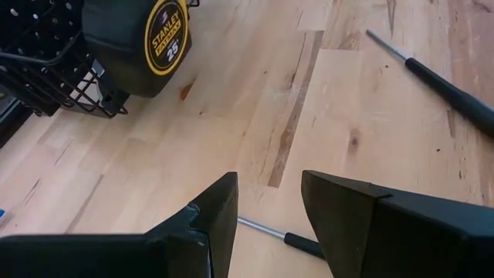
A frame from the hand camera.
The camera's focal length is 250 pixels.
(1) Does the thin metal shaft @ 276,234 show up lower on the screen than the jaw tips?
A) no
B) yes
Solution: B
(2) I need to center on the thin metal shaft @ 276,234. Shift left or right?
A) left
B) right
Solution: B
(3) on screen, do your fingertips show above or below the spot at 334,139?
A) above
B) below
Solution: B
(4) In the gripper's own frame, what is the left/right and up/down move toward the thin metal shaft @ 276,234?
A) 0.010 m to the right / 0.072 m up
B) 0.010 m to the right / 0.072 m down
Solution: B
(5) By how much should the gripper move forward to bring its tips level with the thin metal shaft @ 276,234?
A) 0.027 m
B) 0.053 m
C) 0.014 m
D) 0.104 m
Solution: B
